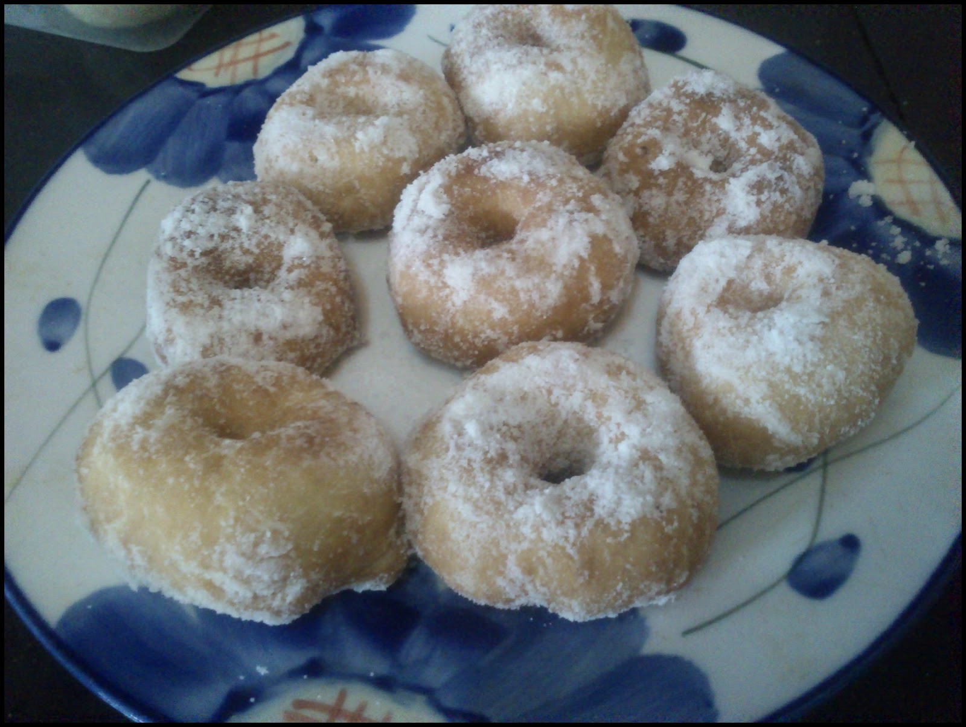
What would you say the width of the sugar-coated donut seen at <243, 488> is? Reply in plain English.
Around 2.9 inches, I'd say.
